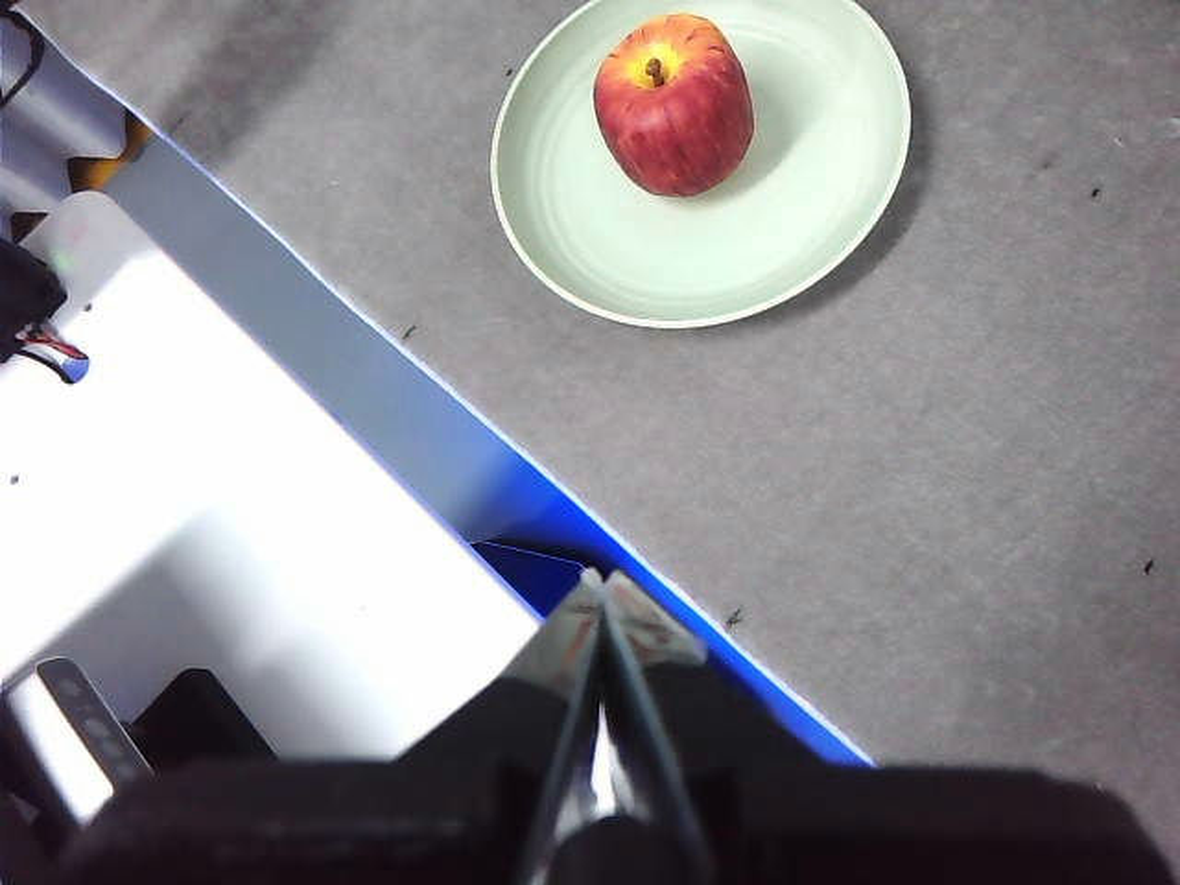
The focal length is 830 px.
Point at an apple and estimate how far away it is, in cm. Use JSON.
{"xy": [673, 109], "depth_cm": 35.9}
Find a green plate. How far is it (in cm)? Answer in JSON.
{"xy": [640, 259], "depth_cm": 41.4}
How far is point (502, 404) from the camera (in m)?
0.412
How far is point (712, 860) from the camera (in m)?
0.067
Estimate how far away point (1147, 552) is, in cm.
32.9
